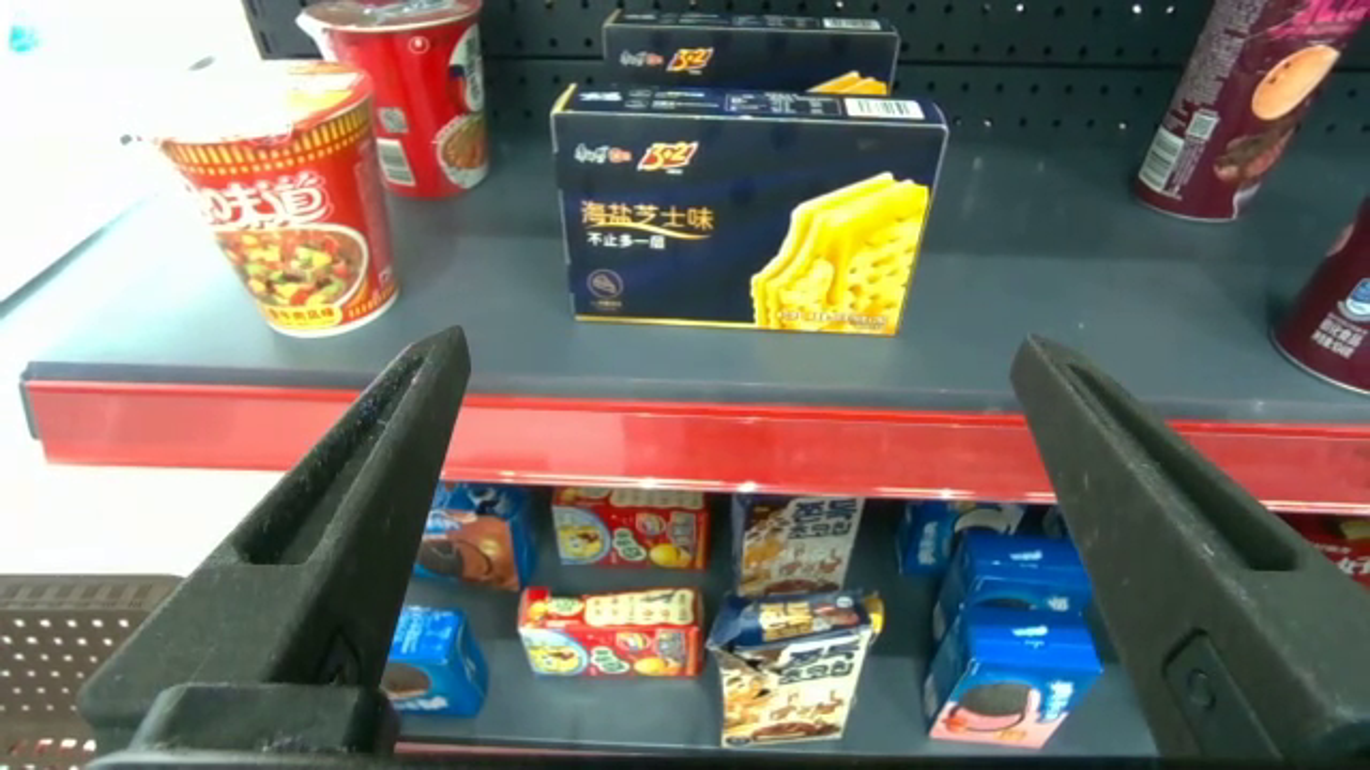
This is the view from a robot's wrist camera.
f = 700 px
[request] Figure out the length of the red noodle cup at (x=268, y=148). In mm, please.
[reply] 117
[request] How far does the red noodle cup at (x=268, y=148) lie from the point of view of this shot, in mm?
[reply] 250
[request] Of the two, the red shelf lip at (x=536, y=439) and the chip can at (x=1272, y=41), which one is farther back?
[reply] chip can
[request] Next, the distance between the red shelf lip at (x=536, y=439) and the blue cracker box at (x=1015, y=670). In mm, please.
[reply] 386
